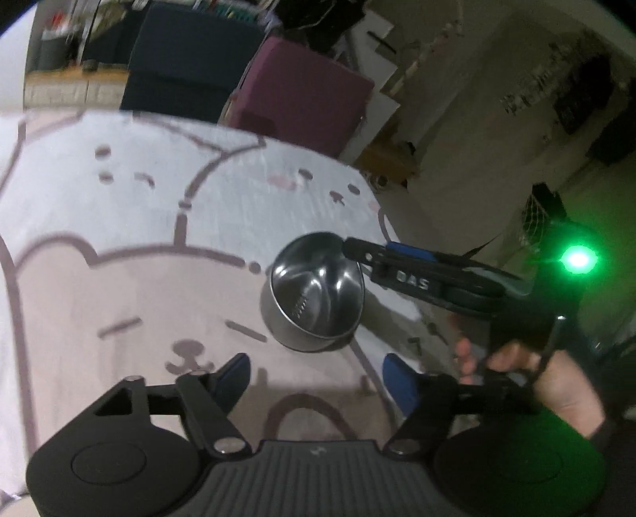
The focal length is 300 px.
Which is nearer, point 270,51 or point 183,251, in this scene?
point 183,251

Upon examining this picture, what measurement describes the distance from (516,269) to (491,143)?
113.2 cm

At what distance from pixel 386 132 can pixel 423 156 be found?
0.448 meters

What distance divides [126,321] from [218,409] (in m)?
0.161

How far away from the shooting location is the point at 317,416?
228 mm

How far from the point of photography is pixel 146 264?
0.220 metres

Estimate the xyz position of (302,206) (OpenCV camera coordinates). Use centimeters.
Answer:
(-2.0, -10.7, 36.7)

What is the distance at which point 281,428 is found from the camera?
0.683 feet

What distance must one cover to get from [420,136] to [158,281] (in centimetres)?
317.1

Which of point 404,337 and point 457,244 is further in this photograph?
point 457,244

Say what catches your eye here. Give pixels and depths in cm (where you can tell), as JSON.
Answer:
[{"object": "steel bowl", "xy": [315, 294], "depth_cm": 28.9}, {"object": "green light", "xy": [578, 259]}, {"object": "bear-print cloth", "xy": [119, 278], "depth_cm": 20.0}]

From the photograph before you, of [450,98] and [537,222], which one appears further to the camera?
[450,98]

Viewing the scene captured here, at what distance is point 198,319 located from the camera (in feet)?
0.726

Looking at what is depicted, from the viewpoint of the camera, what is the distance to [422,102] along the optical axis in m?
2.302

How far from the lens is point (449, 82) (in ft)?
6.887

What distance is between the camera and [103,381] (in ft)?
0.515

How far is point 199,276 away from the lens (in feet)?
0.793

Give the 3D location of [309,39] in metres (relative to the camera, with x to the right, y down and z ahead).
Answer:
(-0.051, -1.496, 1.301)
